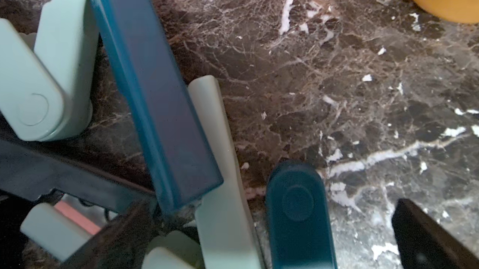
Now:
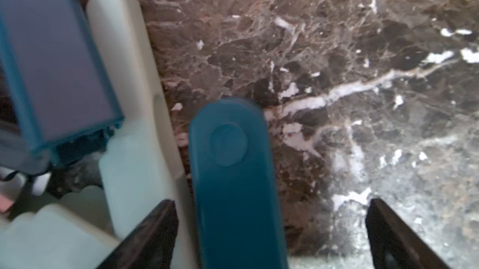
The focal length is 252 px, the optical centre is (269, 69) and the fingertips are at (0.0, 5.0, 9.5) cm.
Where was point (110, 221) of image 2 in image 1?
[203, 263]
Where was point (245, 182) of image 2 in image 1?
[312, 235]
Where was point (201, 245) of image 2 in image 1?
out of view
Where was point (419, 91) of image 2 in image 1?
[439, 159]
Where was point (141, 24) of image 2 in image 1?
[221, 100]
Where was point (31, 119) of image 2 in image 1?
[171, 186]
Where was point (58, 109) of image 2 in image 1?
[186, 177]
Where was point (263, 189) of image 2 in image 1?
[326, 242]
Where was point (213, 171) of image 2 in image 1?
[286, 225]
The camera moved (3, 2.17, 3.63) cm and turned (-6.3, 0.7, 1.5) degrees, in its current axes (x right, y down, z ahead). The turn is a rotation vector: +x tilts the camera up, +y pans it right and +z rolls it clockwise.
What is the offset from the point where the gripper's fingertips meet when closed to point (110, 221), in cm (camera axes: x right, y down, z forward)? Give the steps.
Match in image 1: (203, 263)
Lens distortion: small
Corrected for the turn = (203, 263) rotated by (6.3, -0.7, -1.5) degrees = (209, 224)
Parallax in x = 209 - 110 = 99 px
Pixels from centre = 209 - 269 = -60 px
Depth = (focal length · move right - pixels from centre · move ahead) / parallax = (252 · 3 - (-60) · 3.63) / 99 = (756 - (-217.8)) / 99 = 973.8 / 99 = 9.8 cm
Right of the camera ≈ -6.2 cm
Down from the camera ≈ 5.6 cm
From the fingertips = (right, down, depth) - fingertips = (-6.2, 5.6, 9.8) - (0.0, 5.0, 9.5) = (-6.2, 0.6, 0.3) cm
Between the fingers? no
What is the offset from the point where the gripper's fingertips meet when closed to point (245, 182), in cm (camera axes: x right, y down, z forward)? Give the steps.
Match in image 1: (312, 235)
Lens distortion: small
Corrected for the turn = (312, 235) rotated by (6.3, -0.7, -1.5) degrees = (310, 196)
Parallax in x = 310 - 245 = 65 px
Pixels from centre = 310 - 269 = 41 px
Depth = (focal length · move right - pixels from centre · move ahead) / parallax = (252 · 3 - 41 · 3.63) / 65 = (756 - 148.83) / 65 = 607.17 / 65 = 9.3 cm
Right of the camera ≈ -0.9 cm
Down from the camera ≈ 3.9 cm
From the fingertips = (right, down, depth) - fingertips = (-0.9, 3.9, 9.3) - (0.0, 5.0, 9.5) = (-0.9, -1.1, -0.2) cm
Between the fingers? maybe
